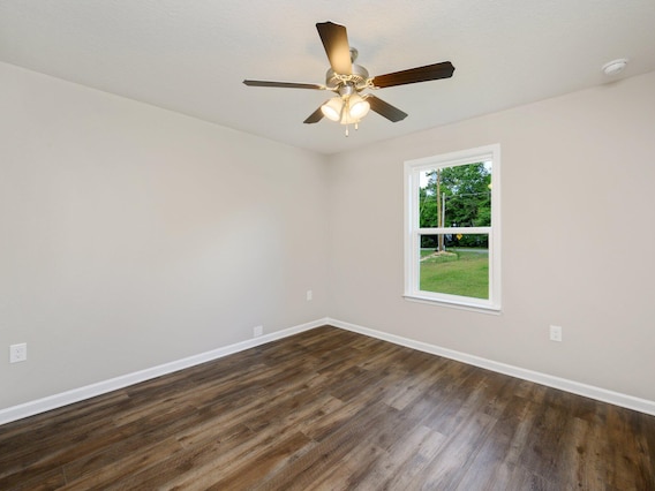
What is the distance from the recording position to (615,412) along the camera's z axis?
216 cm

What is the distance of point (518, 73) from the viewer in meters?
2.16

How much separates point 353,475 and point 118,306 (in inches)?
88.4

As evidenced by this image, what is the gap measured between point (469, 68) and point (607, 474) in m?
2.58

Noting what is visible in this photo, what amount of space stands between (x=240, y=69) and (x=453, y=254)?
2.69 metres

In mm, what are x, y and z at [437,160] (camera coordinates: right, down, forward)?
(1191, -915, 3245)

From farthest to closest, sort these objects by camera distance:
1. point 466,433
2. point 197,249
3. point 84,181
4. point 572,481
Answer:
point 197,249, point 84,181, point 466,433, point 572,481

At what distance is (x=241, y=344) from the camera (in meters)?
3.39

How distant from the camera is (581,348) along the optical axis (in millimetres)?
2405

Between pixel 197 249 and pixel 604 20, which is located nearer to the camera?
pixel 604 20

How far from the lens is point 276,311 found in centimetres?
374

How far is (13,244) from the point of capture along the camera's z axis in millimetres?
2115

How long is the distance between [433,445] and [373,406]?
0.53 meters

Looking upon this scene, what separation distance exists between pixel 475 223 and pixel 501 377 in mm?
1476

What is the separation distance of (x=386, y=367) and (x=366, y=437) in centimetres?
107

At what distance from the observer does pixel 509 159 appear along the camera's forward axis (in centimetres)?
276

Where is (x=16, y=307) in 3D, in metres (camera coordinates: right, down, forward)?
(-2.17, 0.43, 2.13)

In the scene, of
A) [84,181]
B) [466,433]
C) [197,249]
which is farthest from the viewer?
[197,249]

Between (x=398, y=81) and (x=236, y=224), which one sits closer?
(x=398, y=81)

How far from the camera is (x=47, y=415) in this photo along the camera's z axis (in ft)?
7.17

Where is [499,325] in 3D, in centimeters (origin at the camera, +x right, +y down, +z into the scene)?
(163, 76, 283)

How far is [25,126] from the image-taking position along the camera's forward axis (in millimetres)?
2161
